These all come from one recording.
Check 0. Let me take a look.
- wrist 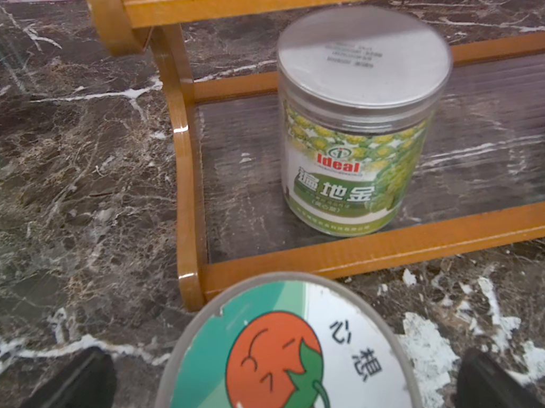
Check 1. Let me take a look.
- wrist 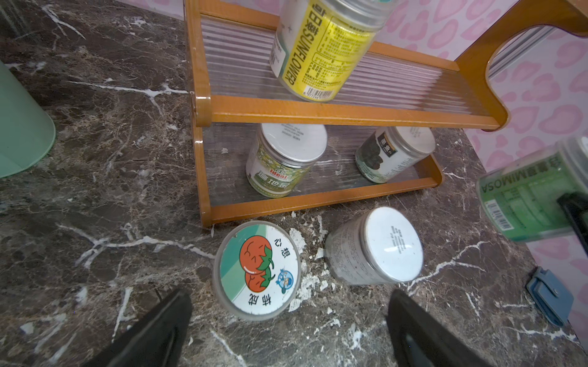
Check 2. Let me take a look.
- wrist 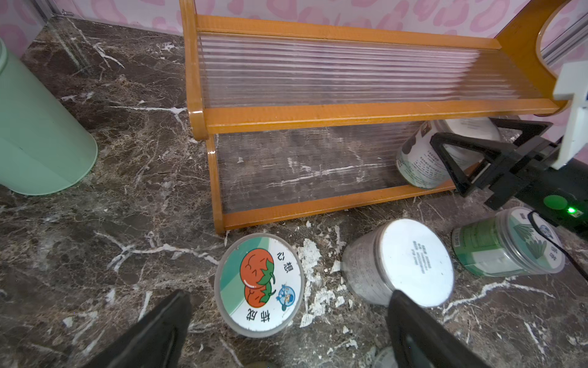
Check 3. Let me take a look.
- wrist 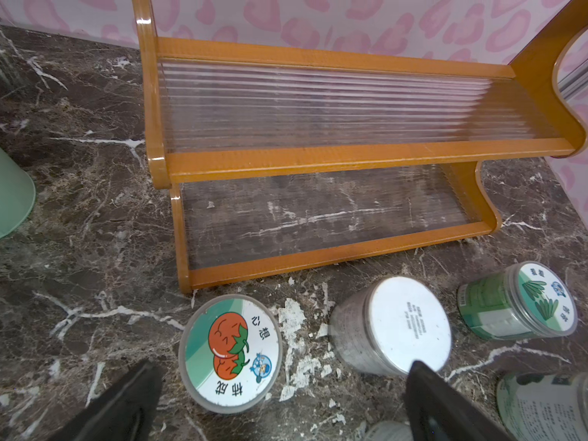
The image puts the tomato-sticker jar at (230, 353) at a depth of 21 centimetres.
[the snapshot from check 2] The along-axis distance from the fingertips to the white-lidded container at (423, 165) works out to 21 centimetres.
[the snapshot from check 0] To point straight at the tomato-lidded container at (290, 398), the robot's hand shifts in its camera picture down.
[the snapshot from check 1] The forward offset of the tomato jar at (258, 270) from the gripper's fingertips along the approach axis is 7 centimetres.
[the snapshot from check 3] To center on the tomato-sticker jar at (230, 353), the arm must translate left.
